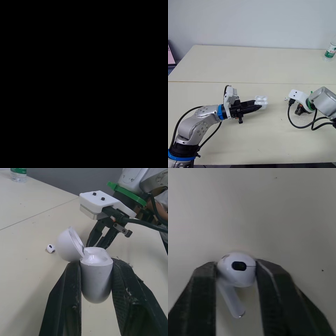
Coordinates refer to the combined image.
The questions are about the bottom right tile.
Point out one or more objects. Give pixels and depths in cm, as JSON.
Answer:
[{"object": "white earbud", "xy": [235, 265], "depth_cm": 9.5}]

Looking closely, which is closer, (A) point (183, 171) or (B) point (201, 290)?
(B) point (201, 290)

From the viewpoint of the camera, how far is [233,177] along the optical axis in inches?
3.86

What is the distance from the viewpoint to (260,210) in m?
0.102

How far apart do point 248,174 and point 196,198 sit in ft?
0.084

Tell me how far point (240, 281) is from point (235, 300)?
0.011m

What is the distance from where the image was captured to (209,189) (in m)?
0.098

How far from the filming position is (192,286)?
0.074 m

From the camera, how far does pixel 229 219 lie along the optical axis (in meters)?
0.102

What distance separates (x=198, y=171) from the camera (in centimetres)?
9.6

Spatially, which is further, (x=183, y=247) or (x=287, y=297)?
(x=183, y=247)

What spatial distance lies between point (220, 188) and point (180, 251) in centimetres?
3.4

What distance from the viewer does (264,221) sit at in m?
0.103

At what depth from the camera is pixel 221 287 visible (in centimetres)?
9.7

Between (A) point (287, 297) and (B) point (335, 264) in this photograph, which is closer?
(A) point (287, 297)

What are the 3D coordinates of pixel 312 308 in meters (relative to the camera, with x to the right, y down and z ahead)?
(0.019, 0.018, 0.074)

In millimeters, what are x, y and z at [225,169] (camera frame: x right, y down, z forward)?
(-12, -37, 97)

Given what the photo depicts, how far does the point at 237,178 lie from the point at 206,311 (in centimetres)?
6.0
